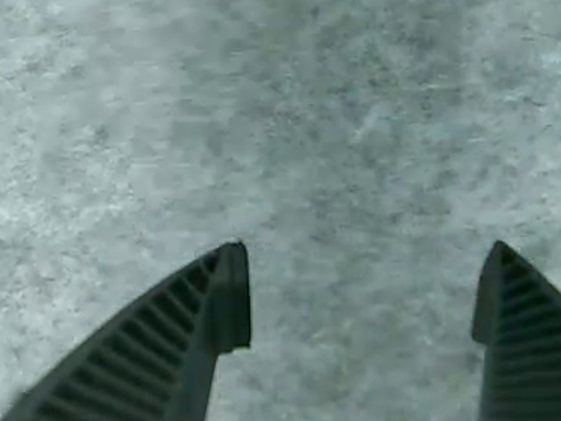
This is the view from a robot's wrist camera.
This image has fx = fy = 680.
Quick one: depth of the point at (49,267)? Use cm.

I'd say 18 centimeters.

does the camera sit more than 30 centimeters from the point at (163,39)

No.

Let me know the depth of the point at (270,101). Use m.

About 0.17 meters.

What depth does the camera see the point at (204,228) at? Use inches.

It's about 7 inches away.

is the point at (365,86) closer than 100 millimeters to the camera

No.

